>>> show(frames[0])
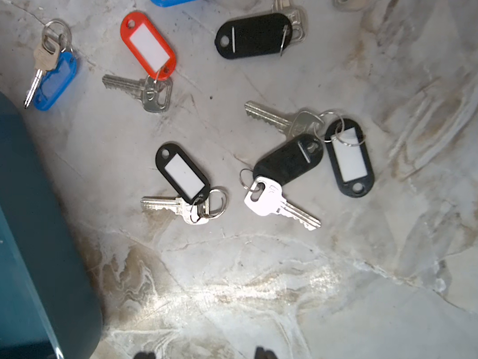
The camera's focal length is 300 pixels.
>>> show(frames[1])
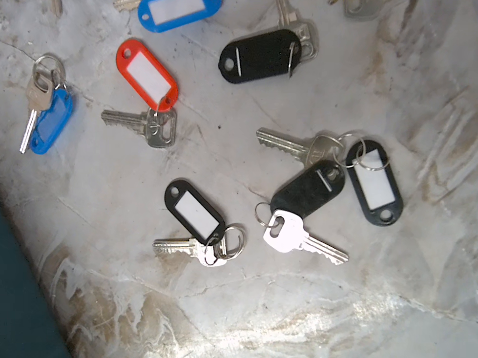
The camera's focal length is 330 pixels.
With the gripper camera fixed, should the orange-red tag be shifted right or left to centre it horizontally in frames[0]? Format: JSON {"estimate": "right"}
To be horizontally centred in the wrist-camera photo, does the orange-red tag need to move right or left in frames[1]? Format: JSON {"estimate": "right"}
